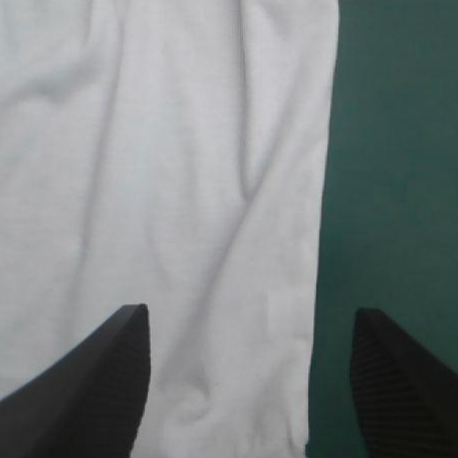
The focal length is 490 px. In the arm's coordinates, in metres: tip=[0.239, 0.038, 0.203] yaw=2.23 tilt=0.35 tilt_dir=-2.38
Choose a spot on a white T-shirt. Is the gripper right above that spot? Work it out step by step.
White T-shirt: pixel (127, 145)
Spot straight below the gripper: (255, 273)
Gap right in the picture ≈ -0.066 m
Gap up in the picture ≈ 0.062 m
Picture right, in the arm's axes = (cos(yaw), sin(yaw)) = (cos(2.23), sin(2.23)) = (-0.612, 0.790)
Picture up, in the arm's axes = (-sin(yaw), cos(yaw)) = (-0.790, -0.612)
Move = gap right * picture right + gap up * picture up = -0.066 * (-0.612, 0.790) + 0.062 * (-0.790, -0.612) = (-0.009, -0.090) m
New position = tip + move = (0.239, 0.038) + (-0.009, -0.090) = (0.230, -0.052) m
Length of the move = sqrt((-0.009)^2 + (-0.090)^2) = 0.090 m
Lined up (within 0.02 m)? 0.090 >= 0.02, so no
